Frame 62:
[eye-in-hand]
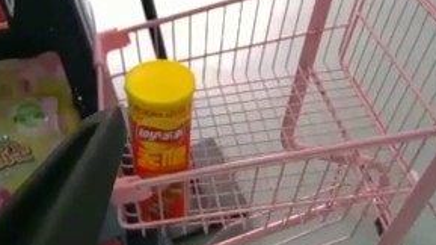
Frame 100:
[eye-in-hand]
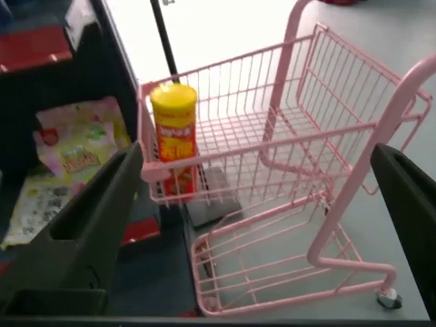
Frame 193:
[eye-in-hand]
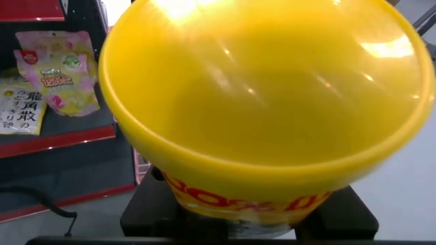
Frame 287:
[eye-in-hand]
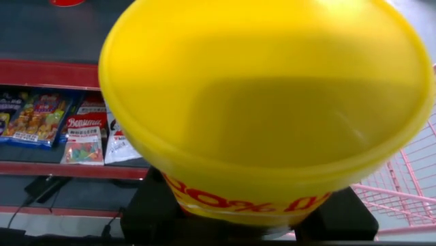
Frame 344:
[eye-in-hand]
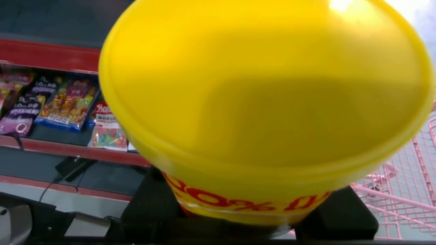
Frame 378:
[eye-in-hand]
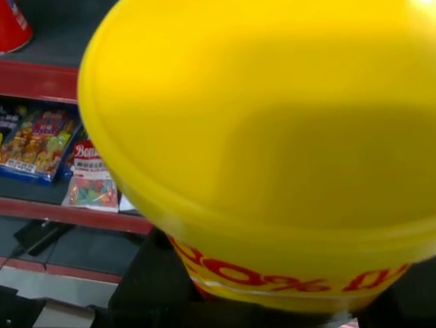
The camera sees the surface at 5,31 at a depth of 36.0 centimetres.
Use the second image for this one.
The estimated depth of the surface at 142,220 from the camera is 67.3 centimetres.
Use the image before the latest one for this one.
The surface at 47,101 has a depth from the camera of 76.0 centimetres.
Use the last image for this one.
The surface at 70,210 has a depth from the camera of 74.3 centimetres.
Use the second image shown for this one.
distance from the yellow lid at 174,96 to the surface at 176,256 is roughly 73.6 centimetres
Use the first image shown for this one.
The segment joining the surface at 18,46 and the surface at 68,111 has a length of 11.6 centimetres.
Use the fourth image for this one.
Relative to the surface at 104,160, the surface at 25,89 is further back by 10.8 centimetres.
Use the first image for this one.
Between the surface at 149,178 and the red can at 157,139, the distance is 4.4 centimetres.
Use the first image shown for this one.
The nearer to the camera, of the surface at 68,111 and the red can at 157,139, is the red can at 157,139.
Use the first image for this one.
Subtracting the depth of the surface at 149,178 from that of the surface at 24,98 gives 15.9 centimetres.
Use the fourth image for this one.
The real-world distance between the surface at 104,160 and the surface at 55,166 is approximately 14.7 centimetres.
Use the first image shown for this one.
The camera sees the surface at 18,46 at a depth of 76.8 centimetres.
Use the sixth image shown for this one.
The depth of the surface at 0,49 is 37.1 centimetres.
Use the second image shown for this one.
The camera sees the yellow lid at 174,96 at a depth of 43.8 centimetres.
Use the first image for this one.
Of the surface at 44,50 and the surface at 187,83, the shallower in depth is the surface at 187,83.
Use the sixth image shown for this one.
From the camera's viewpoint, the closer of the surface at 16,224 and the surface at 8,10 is the surface at 8,10.
